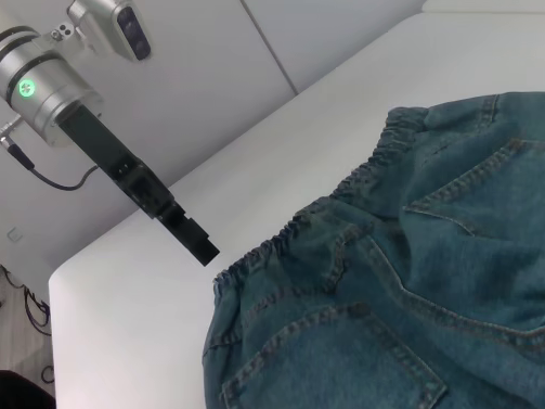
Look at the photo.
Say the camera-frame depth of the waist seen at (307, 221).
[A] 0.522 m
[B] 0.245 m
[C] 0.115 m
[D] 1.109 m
[A] 0.522 m
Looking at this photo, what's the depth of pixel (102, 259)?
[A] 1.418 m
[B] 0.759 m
[B] 0.759 m
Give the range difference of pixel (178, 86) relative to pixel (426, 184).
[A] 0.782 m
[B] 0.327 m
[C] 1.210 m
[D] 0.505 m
[B] 0.327 m
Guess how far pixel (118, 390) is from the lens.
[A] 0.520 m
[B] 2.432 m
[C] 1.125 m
[A] 0.520 m
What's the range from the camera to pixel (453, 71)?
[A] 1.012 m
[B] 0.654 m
[B] 0.654 m
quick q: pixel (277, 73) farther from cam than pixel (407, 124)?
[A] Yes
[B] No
[A] Yes
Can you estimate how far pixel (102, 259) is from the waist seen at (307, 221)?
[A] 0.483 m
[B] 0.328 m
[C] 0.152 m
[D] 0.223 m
[B] 0.328 m
